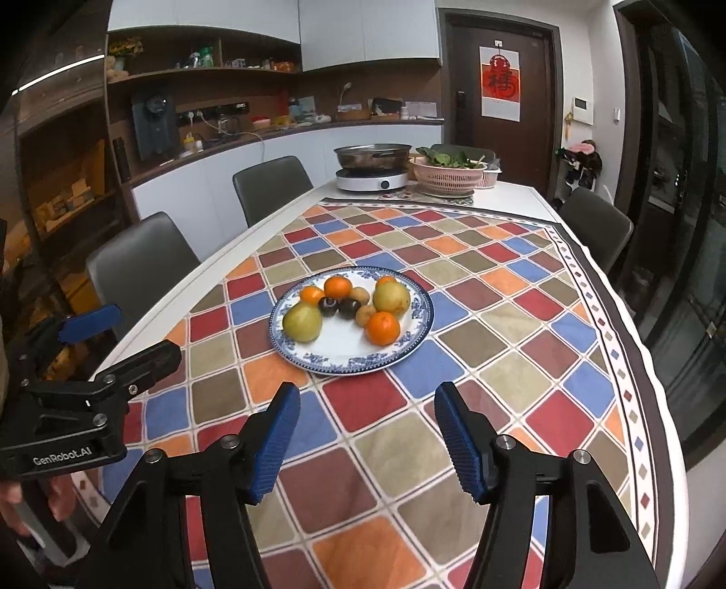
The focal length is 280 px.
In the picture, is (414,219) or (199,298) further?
(414,219)

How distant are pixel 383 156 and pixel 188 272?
2.427 ft

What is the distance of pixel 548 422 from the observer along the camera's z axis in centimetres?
22.8

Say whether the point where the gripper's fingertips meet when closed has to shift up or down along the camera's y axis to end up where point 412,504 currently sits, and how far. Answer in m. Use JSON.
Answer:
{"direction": "down", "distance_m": 0.121}

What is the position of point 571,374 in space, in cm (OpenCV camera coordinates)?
(24.8, 7.5, 26.9)

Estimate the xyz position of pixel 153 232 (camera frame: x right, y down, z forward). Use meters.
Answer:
(-0.710, -0.266, 0.700)

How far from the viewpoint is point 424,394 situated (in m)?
0.275

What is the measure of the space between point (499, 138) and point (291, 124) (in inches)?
65.98

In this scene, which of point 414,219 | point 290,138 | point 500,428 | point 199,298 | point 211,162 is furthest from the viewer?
point 290,138

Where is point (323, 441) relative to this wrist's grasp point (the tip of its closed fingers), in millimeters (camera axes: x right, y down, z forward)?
(-42, 84, 111)

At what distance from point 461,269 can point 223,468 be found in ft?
1.500

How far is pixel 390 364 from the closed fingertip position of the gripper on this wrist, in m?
0.165

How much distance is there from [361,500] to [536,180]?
2.586 metres

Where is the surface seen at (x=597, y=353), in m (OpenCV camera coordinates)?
(0.317, 0.057, 0.285)

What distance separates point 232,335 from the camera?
36.3 centimetres

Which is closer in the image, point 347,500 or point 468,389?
point 347,500

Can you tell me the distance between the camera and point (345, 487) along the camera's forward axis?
0.667 ft

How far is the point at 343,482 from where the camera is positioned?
0.207 metres

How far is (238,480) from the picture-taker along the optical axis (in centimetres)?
6.3

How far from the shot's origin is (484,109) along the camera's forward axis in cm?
168.5

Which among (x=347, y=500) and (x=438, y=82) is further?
(x=438, y=82)

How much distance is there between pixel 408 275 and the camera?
0.449m

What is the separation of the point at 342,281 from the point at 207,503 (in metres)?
0.351

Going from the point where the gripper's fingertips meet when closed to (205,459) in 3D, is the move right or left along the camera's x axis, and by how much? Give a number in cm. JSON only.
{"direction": "left", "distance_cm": 5.0}

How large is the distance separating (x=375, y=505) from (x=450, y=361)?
0.178m

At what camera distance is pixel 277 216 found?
73.9 centimetres

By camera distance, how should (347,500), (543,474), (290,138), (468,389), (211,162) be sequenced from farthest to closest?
(290,138), (211,162), (468,389), (347,500), (543,474)
